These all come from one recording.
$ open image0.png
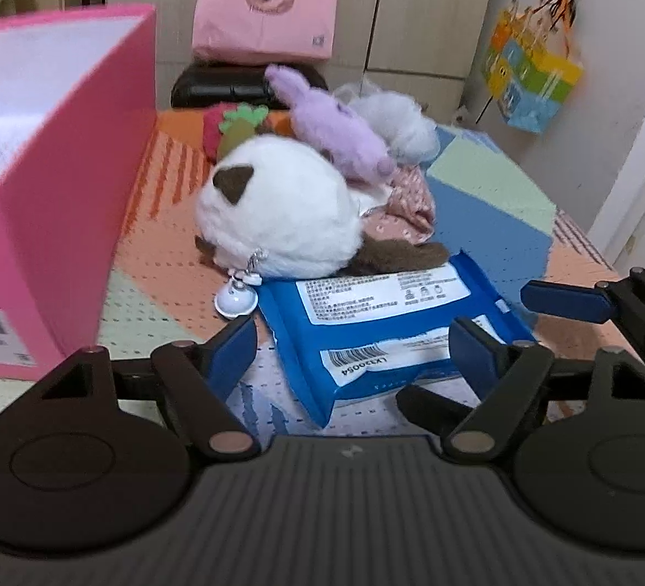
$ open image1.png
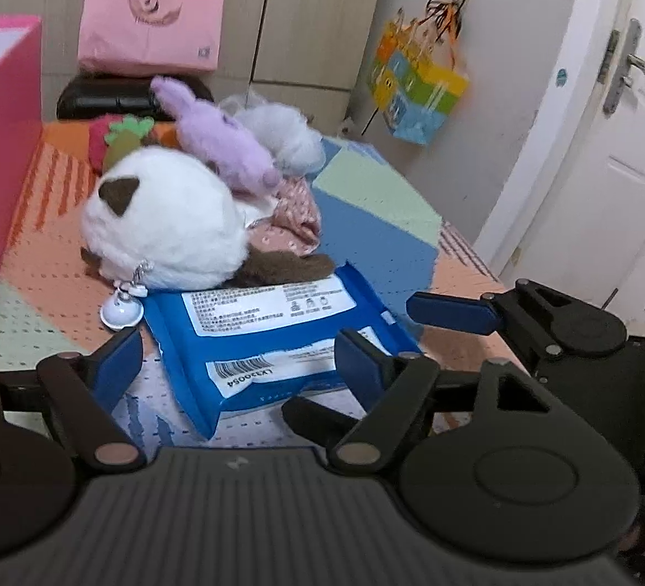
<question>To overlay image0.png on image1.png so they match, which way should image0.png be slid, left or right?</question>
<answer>left</answer>
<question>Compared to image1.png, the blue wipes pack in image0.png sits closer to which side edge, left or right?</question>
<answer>right</answer>
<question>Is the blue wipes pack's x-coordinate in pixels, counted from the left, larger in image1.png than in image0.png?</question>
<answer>no</answer>
